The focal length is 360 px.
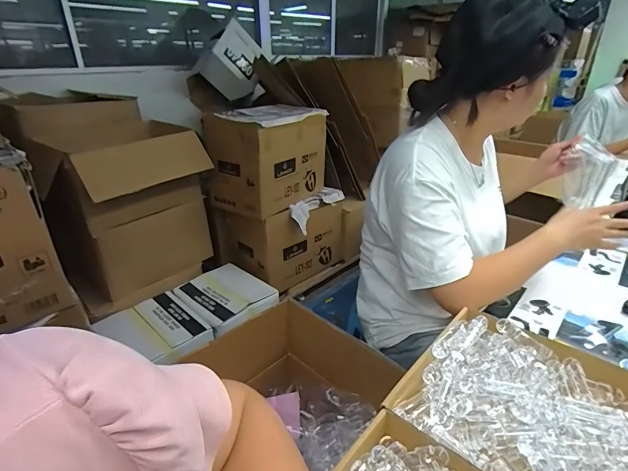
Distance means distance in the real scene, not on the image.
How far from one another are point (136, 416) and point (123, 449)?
1.9 centimetres

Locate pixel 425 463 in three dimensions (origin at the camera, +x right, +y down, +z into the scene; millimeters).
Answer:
(119, 242, 386)

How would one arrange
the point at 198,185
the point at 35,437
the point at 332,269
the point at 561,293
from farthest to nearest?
the point at 332,269 → the point at 198,185 → the point at 561,293 → the point at 35,437

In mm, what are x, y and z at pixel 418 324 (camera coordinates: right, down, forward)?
(245, 210, 855)

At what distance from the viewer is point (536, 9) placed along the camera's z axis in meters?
0.616

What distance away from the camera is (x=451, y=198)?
2.255 feet

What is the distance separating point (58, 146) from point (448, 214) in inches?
65.90

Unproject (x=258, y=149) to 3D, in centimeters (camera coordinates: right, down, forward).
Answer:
(-23.4, -36.6, 154.2)

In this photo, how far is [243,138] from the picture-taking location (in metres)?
1.568

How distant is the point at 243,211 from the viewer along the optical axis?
5.824ft

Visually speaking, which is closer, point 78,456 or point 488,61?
point 78,456

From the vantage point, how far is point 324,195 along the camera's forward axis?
6.445 feet

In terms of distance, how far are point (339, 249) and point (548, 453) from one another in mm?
1755

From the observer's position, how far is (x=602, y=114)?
73.57 inches

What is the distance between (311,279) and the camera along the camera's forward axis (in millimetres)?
2060

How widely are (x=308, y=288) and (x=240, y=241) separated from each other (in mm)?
477

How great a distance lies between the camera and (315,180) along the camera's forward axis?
2023 mm

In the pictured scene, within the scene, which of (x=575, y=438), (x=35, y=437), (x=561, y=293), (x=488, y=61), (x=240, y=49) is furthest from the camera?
(x=240, y=49)

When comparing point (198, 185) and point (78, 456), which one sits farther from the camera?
point (198, 185)

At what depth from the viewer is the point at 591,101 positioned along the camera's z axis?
1.855m

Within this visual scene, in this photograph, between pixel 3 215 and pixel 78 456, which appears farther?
pixel 3 215

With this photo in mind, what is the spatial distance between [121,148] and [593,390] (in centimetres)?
146.4

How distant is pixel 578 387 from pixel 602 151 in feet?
2.064
